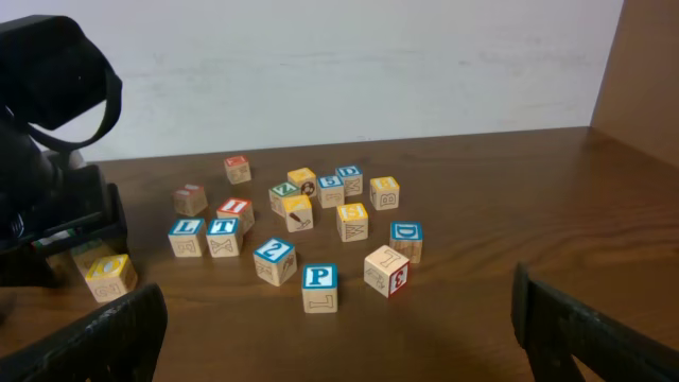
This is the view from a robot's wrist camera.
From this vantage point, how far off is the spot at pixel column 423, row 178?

It's roughly 50.3 centimeters from the lens.

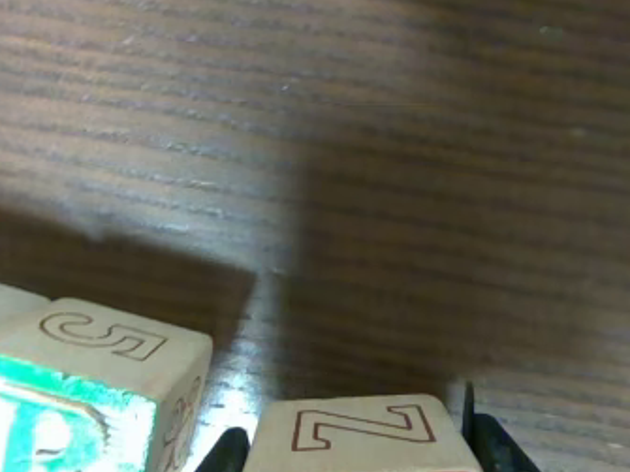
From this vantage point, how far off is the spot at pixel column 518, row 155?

It's roughly 10.5 centimeters from the lens.

